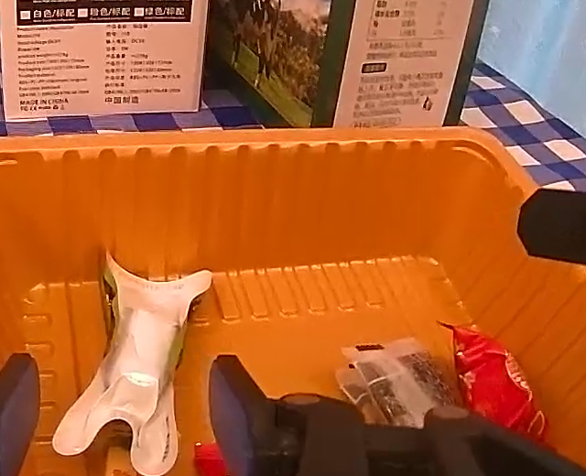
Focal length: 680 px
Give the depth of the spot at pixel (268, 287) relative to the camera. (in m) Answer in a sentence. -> From the viewpoint of this photo, the spot at pixel (268, 287) is 0.332 m away.
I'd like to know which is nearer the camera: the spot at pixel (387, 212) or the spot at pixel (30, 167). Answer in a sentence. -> Between the spot at pixel (387, 212) and the spot at pixel (30, 167), the one closer to the camera is the spot at pixel (30, 167).
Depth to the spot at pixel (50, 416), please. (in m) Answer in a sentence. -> The distance between the lens and the spot at pixel (50, 416) is 0.250 m.
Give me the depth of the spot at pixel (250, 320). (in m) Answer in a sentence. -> The estimated depth of the spot at pixel (250, 320) from the camera is 0.315 m.
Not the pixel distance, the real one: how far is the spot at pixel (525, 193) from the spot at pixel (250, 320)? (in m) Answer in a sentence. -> From the spot at pixel (525, 193) to the spot at pixel (250, 320) it is 0.147 m.
